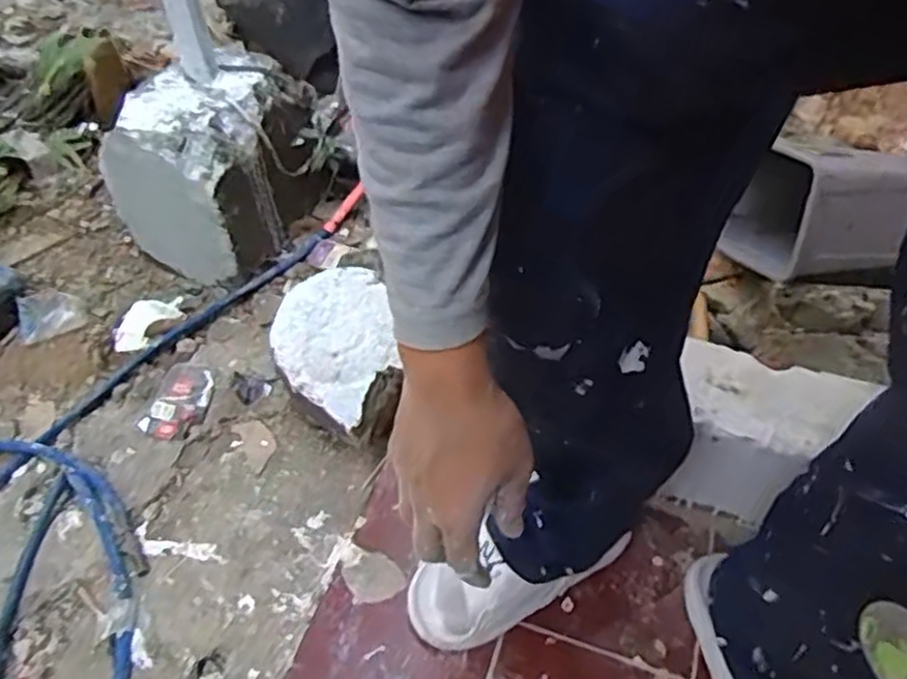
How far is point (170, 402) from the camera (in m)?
1.01
